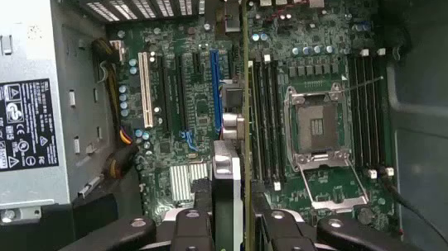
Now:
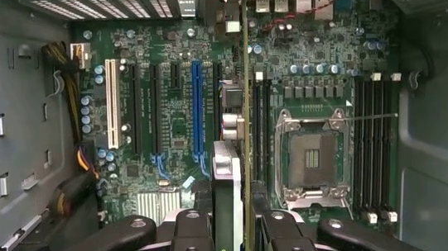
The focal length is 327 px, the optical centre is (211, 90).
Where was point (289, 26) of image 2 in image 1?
[289, 16]
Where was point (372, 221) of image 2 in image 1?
[372, 177]
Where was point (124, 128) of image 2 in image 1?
[156, 110]
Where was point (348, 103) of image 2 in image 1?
[343, 78]
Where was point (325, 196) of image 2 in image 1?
[331, 158]
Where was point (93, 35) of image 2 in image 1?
[125, 34]
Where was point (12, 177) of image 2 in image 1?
[81, 141]
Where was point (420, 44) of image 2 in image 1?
[398, 22]
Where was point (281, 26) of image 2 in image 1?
[282, 16]
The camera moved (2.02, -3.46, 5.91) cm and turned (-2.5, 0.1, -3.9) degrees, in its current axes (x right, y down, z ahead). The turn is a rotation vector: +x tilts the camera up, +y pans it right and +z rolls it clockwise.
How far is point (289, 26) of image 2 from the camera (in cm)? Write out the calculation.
Match in image 1: (289, 16)
Lens distortion: small
Corrected for the turn = (289, 16) rotated by (2.5, -0.1, 3.9) degrees = (295, 6)
Parallax in y = 6 - 26 = -20 px
Pixels from centre = 6 - 90 = -84 px
Depth = (focal length × move down - pixels from centre × move ahead) / parallax = (327 × (-3.46) - (-84) × 5.91) / (-20) = (-1131.42 - (-496.44)) / (-20) = -634.98 / (-20) = 31.7 cm
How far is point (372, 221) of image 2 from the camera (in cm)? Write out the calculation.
Match in image 1: (372, 177)
Lens distortion: small
Corrected for the turn = (372, 177) rotated by (2.5, -0.1, 3.9) degrees = (364, 172)
Parallax in y = 172 - 221 = -49 px
Pixels from centre = 172 - 90 = 82 px
Depth = (focal length × move down - pixels from centre × move ahead) / parallax = (327 × (-3.46) - 82 × 5.91) / (-49) = (-1131.42 - 484.62) / (-49) = -1616.04 / (-49) = 33.0 cm
